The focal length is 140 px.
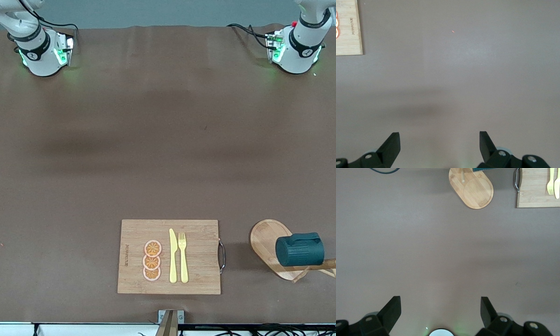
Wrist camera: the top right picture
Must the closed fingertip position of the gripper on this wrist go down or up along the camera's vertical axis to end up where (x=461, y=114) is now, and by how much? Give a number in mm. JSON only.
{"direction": "down", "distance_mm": 83}

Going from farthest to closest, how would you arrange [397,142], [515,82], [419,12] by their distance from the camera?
[515,82]
[419,12]
[397,142]

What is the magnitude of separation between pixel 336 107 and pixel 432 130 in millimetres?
473

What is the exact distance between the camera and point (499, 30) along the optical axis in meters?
0.60

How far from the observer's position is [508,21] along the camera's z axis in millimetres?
597

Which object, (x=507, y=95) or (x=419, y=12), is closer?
(x=419, y=12)

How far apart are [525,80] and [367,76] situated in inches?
29.04

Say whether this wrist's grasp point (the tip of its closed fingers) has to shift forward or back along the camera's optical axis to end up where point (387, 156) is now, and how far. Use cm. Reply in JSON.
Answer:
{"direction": "back", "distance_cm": 4.6}

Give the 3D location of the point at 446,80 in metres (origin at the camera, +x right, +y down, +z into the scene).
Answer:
(-0.010, -0.018, 0.630)

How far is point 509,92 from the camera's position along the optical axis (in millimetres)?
639

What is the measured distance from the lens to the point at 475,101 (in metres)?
0.64

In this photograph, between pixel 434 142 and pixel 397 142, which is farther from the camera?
pixel 434 142

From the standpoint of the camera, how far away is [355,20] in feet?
1.90

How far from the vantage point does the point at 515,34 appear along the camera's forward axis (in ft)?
1.98

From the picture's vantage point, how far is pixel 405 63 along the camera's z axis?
0.62 m

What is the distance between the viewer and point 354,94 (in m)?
0.64

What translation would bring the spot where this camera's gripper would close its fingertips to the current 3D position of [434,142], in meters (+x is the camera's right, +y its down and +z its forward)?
(-0.060, 0.227, 0.506)

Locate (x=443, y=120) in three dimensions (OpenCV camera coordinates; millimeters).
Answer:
(-24, 174, 655)

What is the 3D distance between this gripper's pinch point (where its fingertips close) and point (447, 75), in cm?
47.4

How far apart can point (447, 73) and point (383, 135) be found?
0.44 m

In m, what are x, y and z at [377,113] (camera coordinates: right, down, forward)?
(-0.342, 0.138, 0.648)

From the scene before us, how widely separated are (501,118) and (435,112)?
0.32m

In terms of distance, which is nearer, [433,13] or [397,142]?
[397,142]

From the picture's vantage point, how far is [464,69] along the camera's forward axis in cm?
62.4

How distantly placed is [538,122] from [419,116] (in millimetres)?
581

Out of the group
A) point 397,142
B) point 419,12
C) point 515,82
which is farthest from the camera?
point 515,82

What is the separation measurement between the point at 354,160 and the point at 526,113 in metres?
0.89
